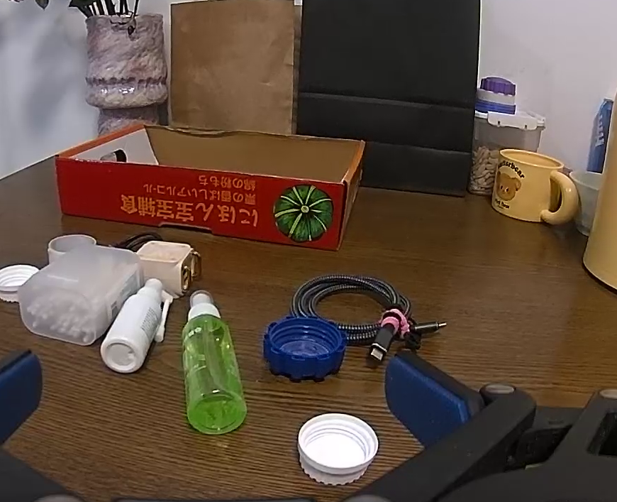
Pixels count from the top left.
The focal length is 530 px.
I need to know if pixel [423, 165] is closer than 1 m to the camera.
yep

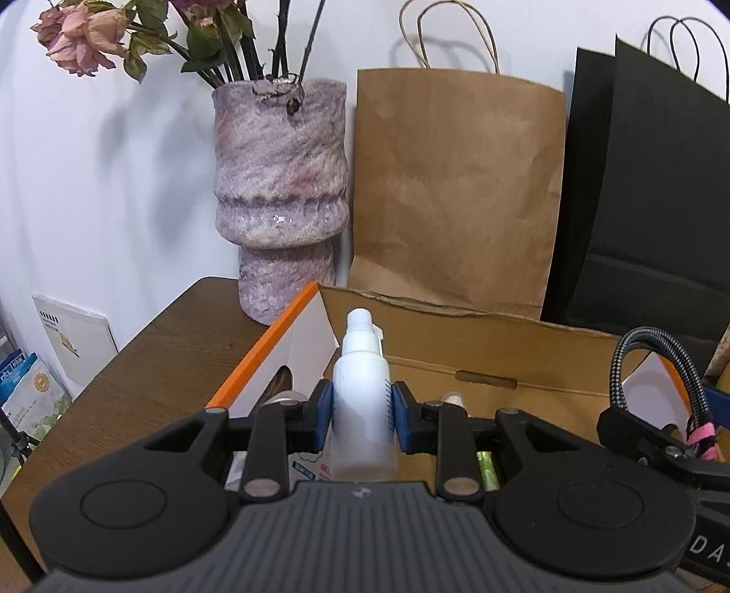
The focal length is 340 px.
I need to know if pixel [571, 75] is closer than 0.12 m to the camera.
nope

